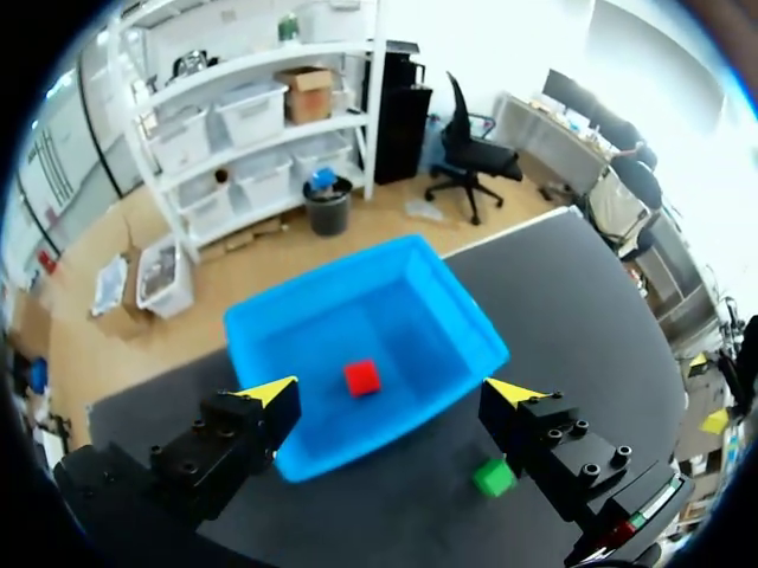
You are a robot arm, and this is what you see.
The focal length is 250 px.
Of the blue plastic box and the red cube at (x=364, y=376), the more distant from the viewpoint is the blue plastic box.
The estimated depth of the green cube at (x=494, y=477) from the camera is 7 in.
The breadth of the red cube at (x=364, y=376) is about 1 in.
